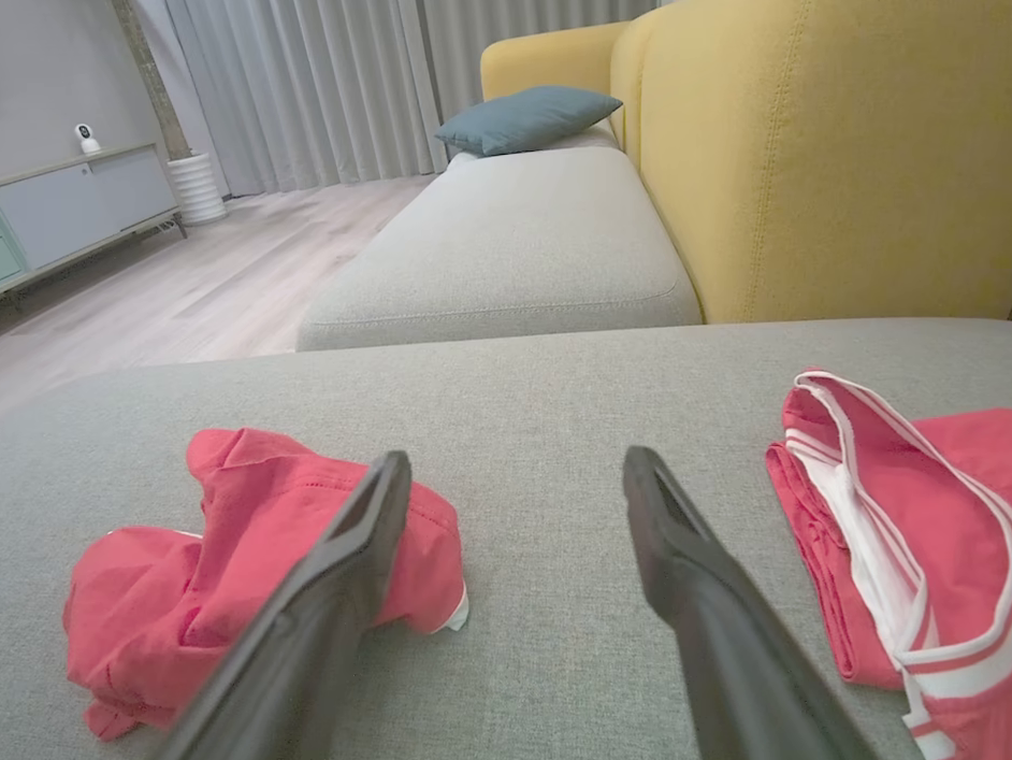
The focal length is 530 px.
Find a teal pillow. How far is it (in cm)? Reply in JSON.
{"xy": [515, 124], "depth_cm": 157.3}
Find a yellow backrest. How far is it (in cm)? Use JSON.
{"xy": [849, 120], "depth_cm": 46.5}
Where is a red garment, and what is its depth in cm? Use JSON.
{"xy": [171, 588], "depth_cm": 21.3}
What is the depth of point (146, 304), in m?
1.991
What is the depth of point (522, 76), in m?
2.501
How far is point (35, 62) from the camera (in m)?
2.361
